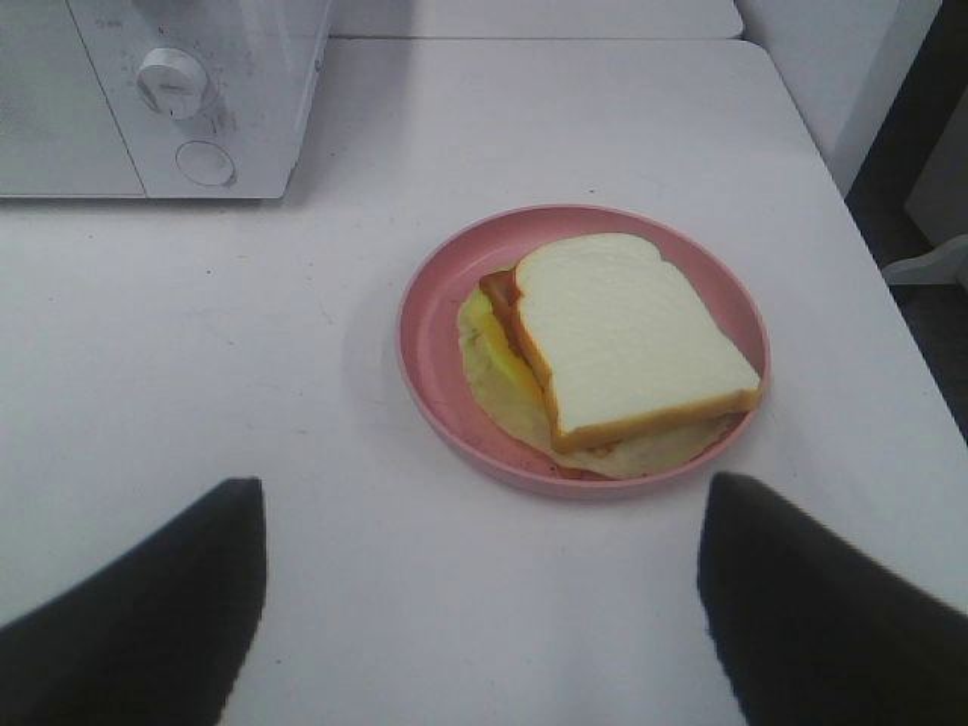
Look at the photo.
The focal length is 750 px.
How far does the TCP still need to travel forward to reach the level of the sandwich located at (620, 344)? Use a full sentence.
Projected onto the approach axis, the distance from the fingertips to the sandwich located at (620, 344) comes to 26.4 cm.
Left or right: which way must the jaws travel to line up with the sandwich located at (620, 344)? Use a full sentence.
With the gripper as reference, the sandwich located at (620, 344) sits to the right.
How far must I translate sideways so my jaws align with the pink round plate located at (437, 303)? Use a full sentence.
Measured sideways from the fingers, the position of the pink round plate located at (437, 303) is 2.1 cm left.
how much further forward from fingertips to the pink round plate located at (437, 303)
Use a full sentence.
Ignoring sideways offset, the pink round plate located at (437, 303) is ahead of the fingertips along the approach axis by 34.2 cm.
